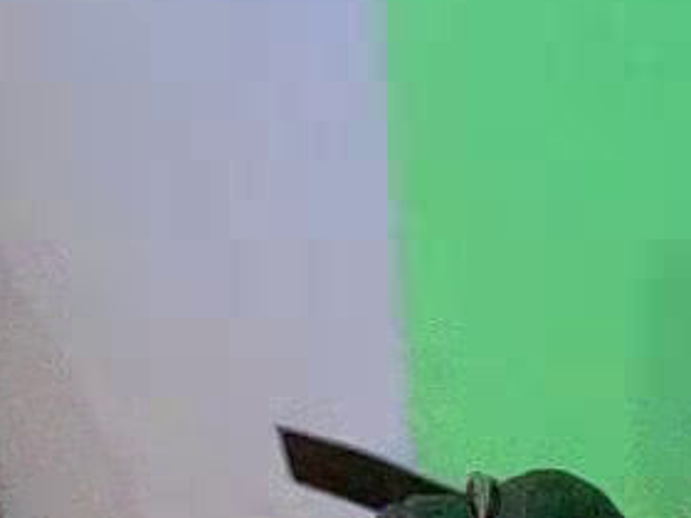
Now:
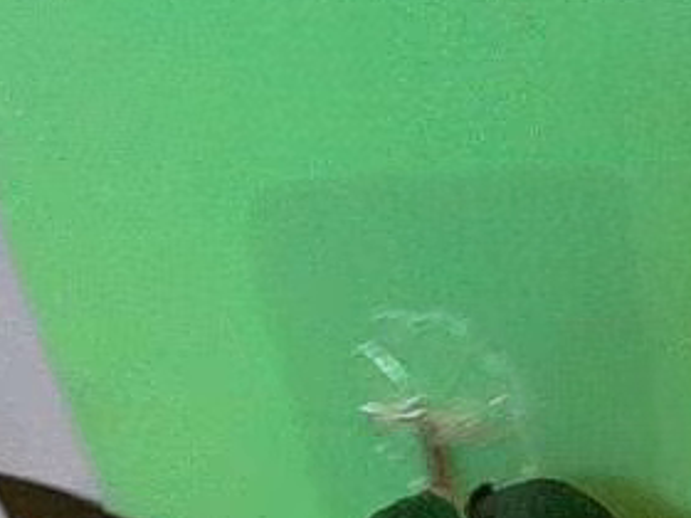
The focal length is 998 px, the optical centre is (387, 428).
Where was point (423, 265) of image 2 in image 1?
out of view
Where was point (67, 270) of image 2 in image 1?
[448, 276]
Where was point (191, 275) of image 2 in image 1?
[576, 293]
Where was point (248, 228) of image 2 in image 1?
[645, 265]
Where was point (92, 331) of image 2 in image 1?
[454, 327]
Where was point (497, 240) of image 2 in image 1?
out of view
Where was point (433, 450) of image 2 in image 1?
out of view
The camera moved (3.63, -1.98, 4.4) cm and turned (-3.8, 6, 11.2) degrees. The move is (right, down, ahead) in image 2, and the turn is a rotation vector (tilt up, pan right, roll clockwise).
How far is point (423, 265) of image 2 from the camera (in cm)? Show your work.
Same point in image 1: out of view, so can't triangulate
Estimated depth ≈ 10.7 cm
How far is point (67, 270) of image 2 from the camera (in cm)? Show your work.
Same point in image 1: (448, 276)
Lens distortion: small
Without the rotation = (448, 276) rotated by (3.8, -6, -11.2) degrees = (306, 209)
Parallax in x = 306 - 67 = 239 px
Pixels from centre = 306 - 387 = -81 px
Depth = (focal length × move right - pixels from centre × move ahead) / parallax = (998 × 3.63 - (-81) × 4.4) / 239 = (3622.74 - (-356.4)) / 239 = 3979.14 / 239 = 16.6 cm
